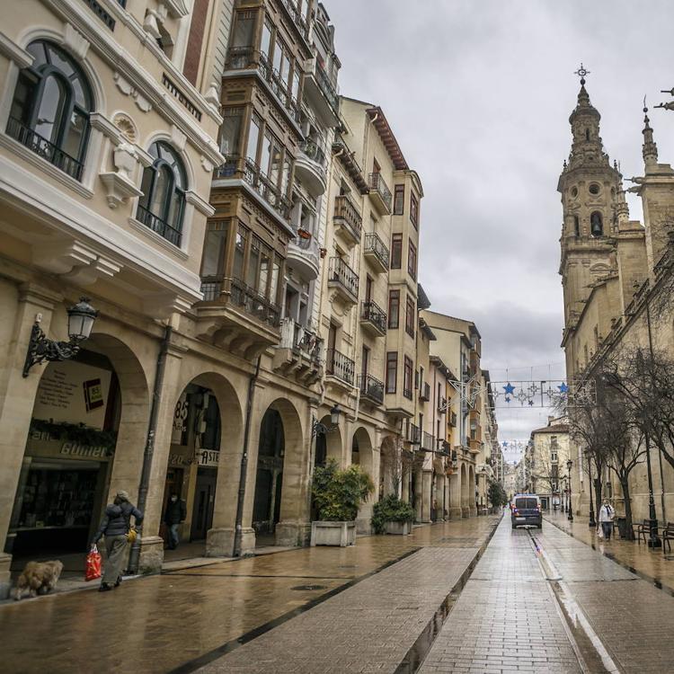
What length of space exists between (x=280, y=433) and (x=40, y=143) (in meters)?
18.1

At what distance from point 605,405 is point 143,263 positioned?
83.7ft

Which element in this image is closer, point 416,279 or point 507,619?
point 507,619

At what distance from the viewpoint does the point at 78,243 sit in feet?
32.7

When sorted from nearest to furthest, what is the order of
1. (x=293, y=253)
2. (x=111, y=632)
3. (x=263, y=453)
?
1. (x=111, y=632)
2. (x=293, y=253)
3. (x=263, y=453)

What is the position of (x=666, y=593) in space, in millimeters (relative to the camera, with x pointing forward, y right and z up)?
(11750, 6566, -5115)

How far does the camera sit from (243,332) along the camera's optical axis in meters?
15.6

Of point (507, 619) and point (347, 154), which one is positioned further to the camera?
point (347, 154)

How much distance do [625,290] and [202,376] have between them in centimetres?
3687

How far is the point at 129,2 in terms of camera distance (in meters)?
11.9

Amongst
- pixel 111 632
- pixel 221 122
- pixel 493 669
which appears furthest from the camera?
pixel 221 122

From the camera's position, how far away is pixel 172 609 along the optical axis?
8875mm

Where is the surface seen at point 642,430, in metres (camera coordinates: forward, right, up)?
(23.64, 12.27, -3.77)

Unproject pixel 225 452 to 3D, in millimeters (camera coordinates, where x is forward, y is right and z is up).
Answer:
(16938, -3215, -3319)

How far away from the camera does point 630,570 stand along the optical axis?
15750 mm

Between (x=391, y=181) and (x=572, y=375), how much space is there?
149 feet

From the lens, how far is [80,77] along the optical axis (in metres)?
10.5

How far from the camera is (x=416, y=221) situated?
34625mm

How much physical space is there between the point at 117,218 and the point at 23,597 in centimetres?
665

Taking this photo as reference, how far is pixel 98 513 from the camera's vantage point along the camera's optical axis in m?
15.9

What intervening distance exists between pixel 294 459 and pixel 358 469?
2.62 meters

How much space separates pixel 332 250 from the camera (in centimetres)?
2441

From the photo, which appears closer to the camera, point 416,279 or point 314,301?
point 314,301
